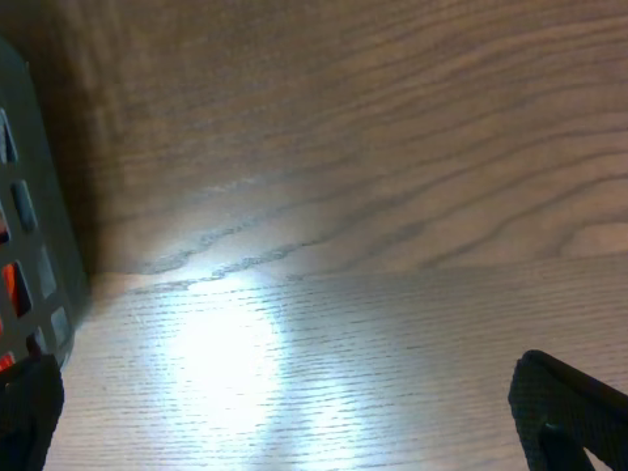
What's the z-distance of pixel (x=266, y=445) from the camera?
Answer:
I'd say 11.9 inches.
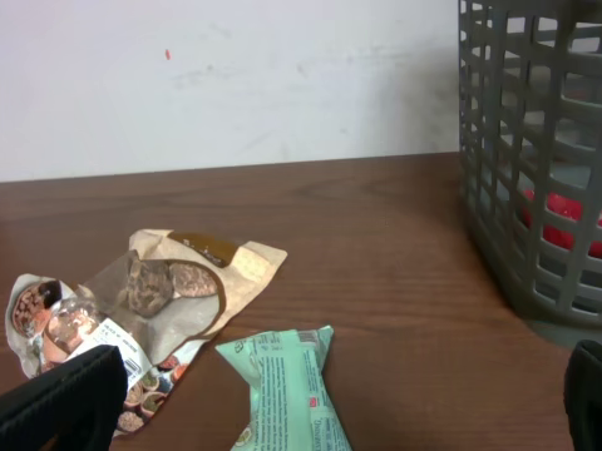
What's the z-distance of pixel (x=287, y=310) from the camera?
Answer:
I'd say 13.9 inches.
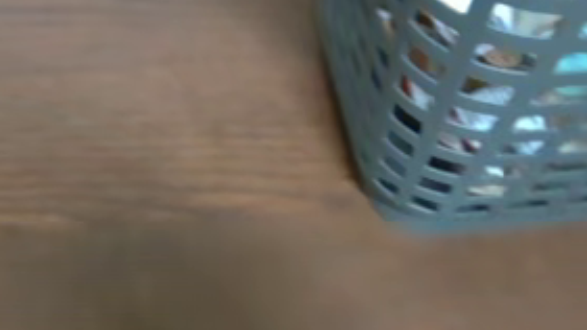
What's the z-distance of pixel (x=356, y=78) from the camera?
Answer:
I'd say 17.3 inches.
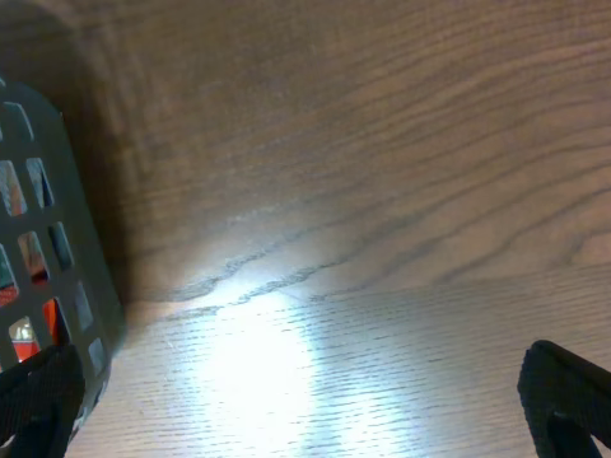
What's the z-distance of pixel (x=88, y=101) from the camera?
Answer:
I'd say 10.0 inches.
